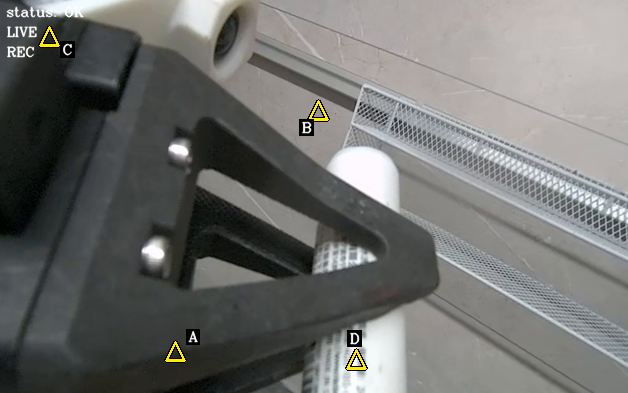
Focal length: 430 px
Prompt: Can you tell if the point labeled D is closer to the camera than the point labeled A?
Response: No

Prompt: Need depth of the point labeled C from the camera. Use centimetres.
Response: 7.2 centimetres

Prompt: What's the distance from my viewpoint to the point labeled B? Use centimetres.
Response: 67.4 centimetres

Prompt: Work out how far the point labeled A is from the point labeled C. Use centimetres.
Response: 5.0 centimetres

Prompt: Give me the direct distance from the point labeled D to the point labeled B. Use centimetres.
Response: 60.5 centimetres

